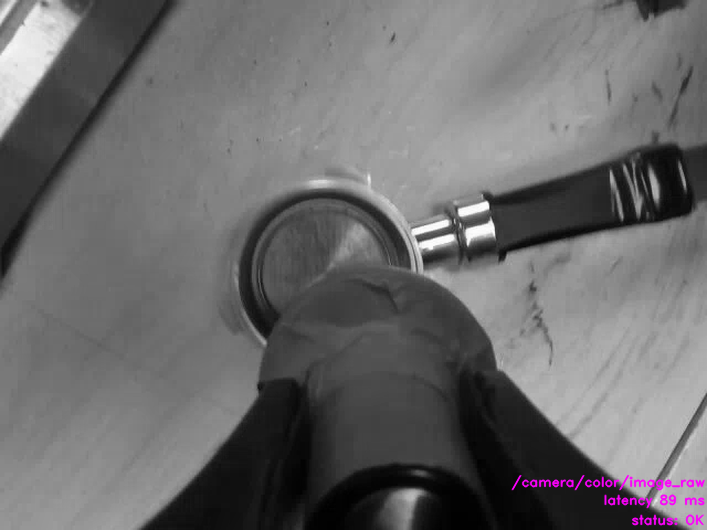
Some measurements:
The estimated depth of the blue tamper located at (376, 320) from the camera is 129 mm.
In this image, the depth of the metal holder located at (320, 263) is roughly 223 mm.
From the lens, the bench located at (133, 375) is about 234 mm away.
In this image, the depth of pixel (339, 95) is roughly 246 mm.
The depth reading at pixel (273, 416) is 99 mm.
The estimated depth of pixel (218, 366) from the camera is 238 mm.
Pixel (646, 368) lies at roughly 259 mm from the camera.
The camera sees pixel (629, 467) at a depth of 257 mm.
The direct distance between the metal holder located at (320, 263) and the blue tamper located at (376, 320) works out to 96 mm.
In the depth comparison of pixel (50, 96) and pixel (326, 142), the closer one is pixel (50, 96).
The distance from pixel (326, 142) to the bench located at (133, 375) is 107 mm.
